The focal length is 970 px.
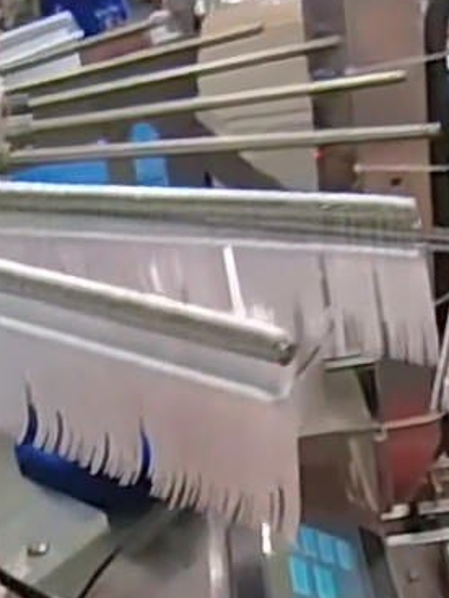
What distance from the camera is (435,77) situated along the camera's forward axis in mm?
670

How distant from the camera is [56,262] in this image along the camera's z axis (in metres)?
0.461

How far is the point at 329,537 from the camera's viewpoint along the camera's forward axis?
74.4 centimetres

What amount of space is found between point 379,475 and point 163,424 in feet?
1.700

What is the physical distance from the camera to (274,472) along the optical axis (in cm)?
31.3

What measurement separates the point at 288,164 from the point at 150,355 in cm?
75.5

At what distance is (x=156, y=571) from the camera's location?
0.660 meters

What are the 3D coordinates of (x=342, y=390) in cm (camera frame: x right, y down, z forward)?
(10.4, 8.1, 85.4)

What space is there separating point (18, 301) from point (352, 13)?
39.4cm

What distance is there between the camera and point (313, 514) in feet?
2.451

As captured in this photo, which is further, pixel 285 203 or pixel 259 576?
pixel 259 576

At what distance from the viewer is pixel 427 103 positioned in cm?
67.9

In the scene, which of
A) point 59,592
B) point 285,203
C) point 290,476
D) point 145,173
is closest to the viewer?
point 290,476

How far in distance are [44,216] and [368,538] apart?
44.9 centimetres

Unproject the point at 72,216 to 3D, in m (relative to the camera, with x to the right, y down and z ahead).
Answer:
(-0.067, -0.036, 0.432)

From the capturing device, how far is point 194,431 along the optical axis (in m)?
0.324

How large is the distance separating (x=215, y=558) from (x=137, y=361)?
382mm

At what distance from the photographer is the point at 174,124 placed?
0.861 metres

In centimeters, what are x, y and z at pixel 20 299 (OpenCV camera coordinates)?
(-7.4, 0.0, 35.3)

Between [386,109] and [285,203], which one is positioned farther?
[386,109]

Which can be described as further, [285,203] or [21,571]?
[21,571]

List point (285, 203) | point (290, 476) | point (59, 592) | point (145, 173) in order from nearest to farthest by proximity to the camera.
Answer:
point (290, 476)
point (285, 203)
point (59, 592)
point (145, 173)

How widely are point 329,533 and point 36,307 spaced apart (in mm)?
459
